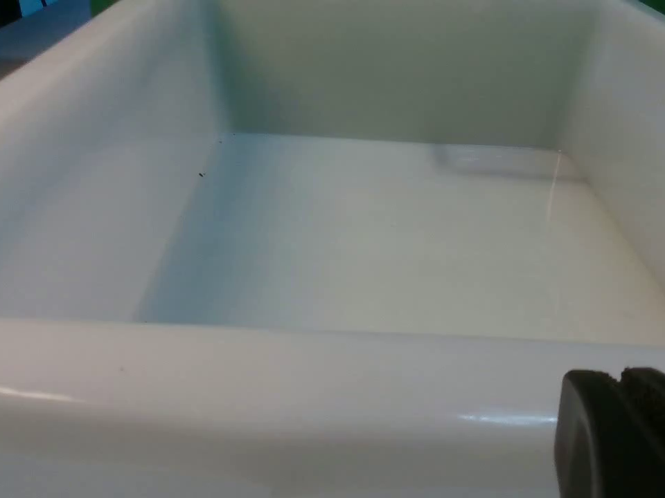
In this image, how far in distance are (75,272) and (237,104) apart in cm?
31.6

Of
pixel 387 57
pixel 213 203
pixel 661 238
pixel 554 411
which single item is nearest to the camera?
pixel 554 411

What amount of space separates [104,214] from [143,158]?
0.214 ft

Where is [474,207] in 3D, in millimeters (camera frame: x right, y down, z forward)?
(112, -33, 491)

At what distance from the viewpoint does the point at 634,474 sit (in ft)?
0.272

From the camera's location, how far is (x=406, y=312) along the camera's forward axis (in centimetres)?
37.5

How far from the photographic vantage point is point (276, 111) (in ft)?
1.903

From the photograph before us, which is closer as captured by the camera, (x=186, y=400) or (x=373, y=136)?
(x=186, y=400)

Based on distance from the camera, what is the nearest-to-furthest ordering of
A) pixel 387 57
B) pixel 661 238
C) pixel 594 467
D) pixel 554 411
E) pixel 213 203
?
pixel 594 467
pixel 554 411
pixel 661 238
pixel 213 203
pixel 387 57

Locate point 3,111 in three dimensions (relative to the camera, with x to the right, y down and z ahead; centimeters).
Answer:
(-12.5, -5.3, 24.8)

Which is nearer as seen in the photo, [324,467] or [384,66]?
[324,467]

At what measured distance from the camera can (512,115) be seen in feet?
1.903

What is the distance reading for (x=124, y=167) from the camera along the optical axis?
353 millimetres

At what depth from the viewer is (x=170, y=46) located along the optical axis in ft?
1.422

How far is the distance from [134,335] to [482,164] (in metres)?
0.462

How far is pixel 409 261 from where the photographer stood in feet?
1.388

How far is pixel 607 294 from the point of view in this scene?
401 millimetres

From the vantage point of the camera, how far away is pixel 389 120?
0.584m

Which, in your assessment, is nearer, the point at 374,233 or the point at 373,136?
the point at 374,233

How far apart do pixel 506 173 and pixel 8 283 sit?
0.418m

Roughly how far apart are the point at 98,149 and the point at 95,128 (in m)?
0.011

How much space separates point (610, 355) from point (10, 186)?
0.216 m

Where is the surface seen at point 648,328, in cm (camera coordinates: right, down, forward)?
(19.3, 4.9, 37.3)
